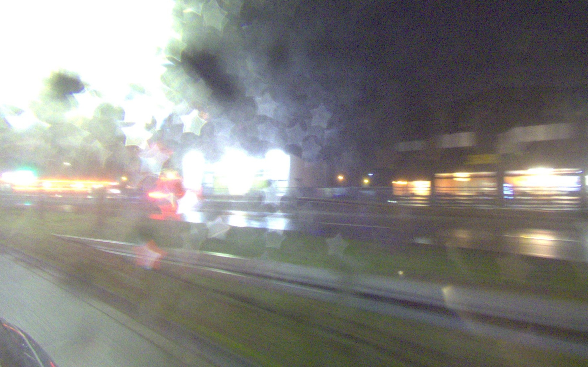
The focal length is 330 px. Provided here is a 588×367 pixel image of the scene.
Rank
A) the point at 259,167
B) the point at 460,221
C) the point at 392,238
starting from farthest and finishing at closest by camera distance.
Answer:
1. the point at 259,167
2. the point at 460,221
3. the point at 392,238

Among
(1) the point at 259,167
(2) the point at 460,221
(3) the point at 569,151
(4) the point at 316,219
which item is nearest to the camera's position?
(2) the point at 460,221

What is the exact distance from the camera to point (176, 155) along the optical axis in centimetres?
2569

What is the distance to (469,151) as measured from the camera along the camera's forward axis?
78.3 feet

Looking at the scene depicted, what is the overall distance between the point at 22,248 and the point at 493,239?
1137 centimetres

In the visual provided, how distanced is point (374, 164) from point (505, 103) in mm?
9896

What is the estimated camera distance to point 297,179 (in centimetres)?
3874

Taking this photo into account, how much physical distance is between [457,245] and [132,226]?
10.7 metres

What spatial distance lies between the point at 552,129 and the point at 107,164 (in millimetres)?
25723

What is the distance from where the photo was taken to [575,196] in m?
13.6

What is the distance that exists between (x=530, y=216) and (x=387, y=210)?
5410 millimetres

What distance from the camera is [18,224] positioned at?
12825 mm

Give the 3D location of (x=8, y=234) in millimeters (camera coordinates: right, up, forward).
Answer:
(-8526, -1482, 9759)

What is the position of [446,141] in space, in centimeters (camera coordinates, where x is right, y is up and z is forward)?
(1150, 311, 2487)

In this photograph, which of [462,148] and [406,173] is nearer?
[462,148]

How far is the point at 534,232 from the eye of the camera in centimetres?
981

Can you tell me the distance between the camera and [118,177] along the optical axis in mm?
54083

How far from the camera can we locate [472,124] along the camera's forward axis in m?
23.9

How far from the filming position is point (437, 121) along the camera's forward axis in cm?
2507

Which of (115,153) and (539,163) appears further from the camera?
(539,163)

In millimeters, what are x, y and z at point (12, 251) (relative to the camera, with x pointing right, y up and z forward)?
(-6336, -1493, 7351)

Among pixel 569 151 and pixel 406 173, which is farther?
pixel 406 173

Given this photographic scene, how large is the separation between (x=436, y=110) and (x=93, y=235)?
78.2 feet
